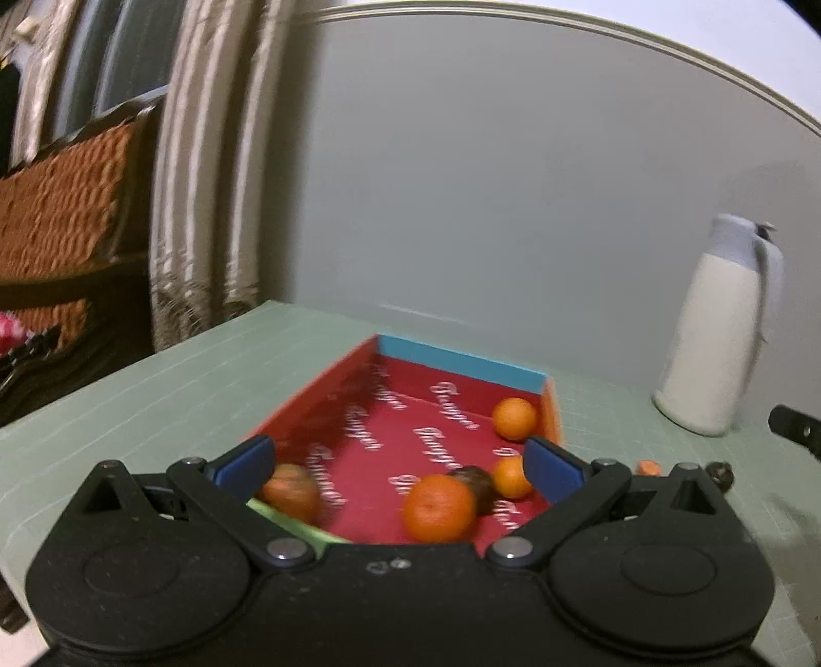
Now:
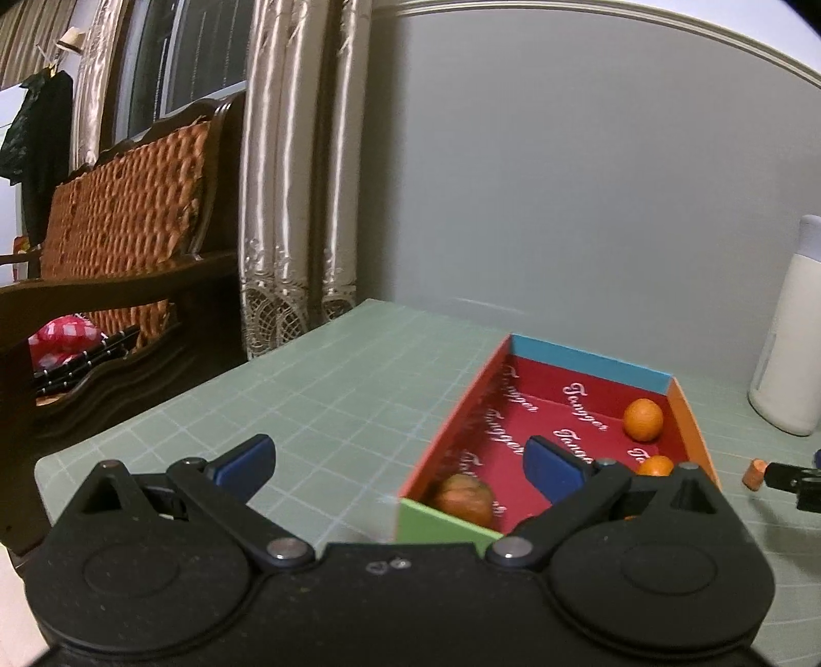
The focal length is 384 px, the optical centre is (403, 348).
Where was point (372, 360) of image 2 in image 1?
[254, 359]
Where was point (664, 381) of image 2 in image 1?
[540, 380]
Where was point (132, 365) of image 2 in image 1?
[51, 364]
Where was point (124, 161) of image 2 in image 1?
[57, 160]
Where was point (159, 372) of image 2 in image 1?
[77, 371]
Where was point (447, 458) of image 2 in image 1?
[280, 449]
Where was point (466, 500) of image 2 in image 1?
[287, 489]
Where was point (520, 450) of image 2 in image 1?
[374, 446]
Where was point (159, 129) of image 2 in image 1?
[91, 128]
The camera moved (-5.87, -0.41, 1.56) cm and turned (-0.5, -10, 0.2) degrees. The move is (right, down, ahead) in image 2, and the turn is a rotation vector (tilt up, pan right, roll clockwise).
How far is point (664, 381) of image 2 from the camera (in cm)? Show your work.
In image 1: (540, 380)
Lens distortion: too large to triangulate
Estimated depth ≈ 28.1 cm
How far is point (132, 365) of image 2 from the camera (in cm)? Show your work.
In image 1: (51, 364)
Lens distortion: too large to triangulate
Estimated depth ≈ 54.3 cm
